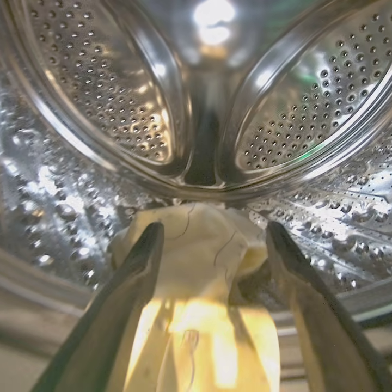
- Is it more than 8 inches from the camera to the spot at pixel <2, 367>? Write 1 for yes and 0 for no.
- 0
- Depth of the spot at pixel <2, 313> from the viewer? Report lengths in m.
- ~0.156 meters.
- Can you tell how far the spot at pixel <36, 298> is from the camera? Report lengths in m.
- ~0.176 meters.
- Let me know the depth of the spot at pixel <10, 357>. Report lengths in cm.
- ~14.6 centimeters.
